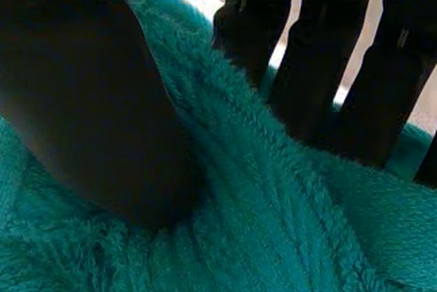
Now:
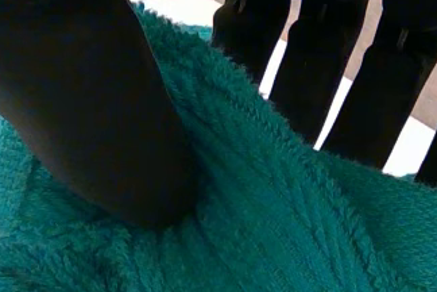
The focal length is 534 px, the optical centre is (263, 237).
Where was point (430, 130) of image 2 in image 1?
hidden
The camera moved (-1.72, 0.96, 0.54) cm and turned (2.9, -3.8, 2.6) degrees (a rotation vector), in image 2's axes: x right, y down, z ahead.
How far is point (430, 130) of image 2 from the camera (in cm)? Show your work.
Match in image 1: hidden, so can't triangulate
Depth by eye ≈ 65.0 cm
